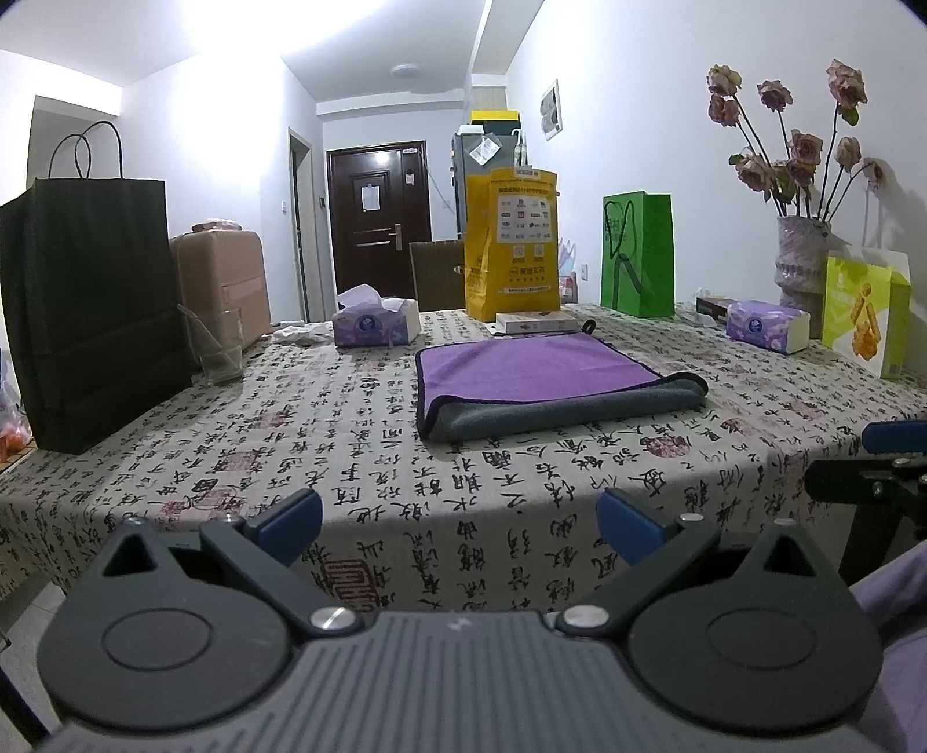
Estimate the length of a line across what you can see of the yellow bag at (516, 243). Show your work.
Actual size ≈ 19.3 cm
Edges: (464, 245), (557, 243)
Apparent size = √((557 − 464)² + (245 − 243)²) = 93 px
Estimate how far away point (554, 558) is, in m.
0.29
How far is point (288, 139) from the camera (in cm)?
317.0
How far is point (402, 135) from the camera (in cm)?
439.6
